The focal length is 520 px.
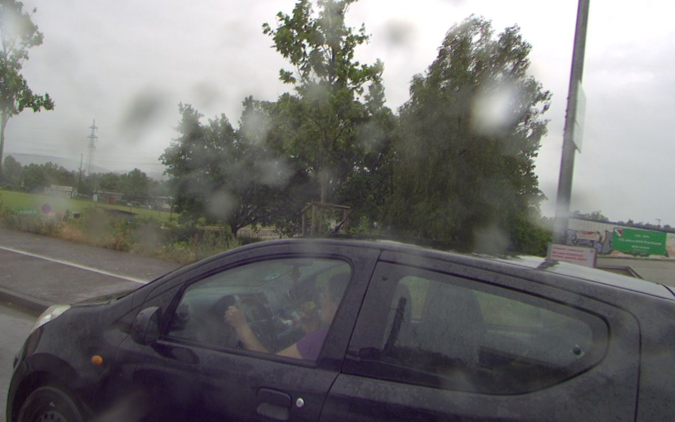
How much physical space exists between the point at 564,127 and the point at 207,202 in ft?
120

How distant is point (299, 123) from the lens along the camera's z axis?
11087 millimetres

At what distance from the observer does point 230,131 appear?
4405 centimetres

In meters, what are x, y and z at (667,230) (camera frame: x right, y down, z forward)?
(29.01, 1.69, 49.84)

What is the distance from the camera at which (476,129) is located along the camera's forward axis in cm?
3178

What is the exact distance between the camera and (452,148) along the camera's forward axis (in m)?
34.1

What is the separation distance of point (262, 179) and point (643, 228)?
1377 inches

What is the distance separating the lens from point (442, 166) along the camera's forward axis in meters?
32.7

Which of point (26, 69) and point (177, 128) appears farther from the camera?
point (177, 128)

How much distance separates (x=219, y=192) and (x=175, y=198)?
14.7 feet

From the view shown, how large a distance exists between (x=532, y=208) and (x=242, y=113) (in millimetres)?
29452

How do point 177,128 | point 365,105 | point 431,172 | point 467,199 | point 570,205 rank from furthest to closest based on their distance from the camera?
point 177,128 → point 467,199 → point 431,172 → point 365,105 → point 570,205

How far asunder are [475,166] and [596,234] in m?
23.2

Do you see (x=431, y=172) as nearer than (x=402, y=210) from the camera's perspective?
Yes

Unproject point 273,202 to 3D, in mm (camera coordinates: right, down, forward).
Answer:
(-5227, -653, 41857)

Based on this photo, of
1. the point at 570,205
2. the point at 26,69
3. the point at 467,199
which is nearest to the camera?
the point at 570,205

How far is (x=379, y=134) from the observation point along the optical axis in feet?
33.5

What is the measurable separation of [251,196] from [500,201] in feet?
69.5

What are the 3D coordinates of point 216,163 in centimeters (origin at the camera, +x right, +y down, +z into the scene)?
(-988, -377, 4171)

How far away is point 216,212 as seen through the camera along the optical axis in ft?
146

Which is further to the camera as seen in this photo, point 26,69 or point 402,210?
point 402,210

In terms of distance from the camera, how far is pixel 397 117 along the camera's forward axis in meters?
33.1

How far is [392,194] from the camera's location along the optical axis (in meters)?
40.2
